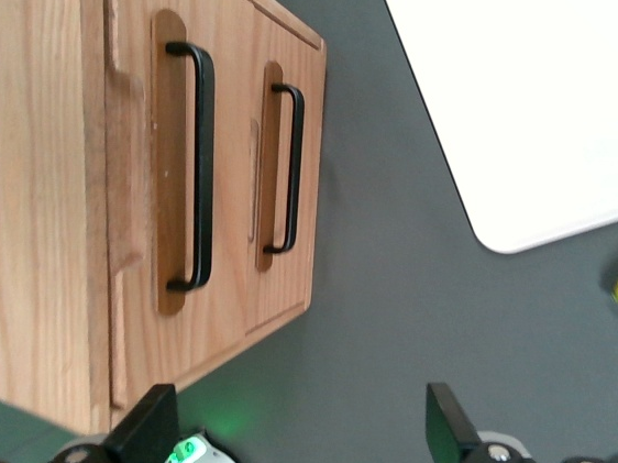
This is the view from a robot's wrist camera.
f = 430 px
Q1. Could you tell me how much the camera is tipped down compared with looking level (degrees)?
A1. 64 deg.

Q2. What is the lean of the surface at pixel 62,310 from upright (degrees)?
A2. 89 deg.

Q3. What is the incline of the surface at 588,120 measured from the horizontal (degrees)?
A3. 0 deg.

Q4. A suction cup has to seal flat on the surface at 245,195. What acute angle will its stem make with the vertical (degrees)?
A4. 89 deg.

